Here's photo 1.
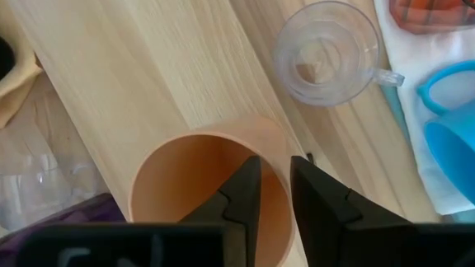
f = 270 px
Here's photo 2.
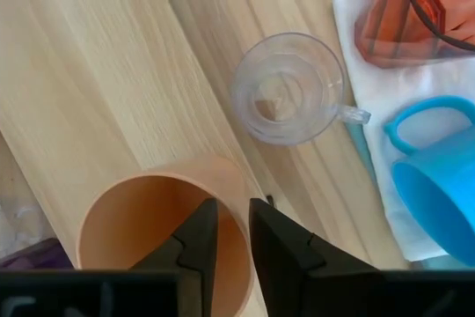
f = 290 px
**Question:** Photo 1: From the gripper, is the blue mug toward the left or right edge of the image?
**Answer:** right

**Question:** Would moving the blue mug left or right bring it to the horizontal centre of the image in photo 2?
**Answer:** left

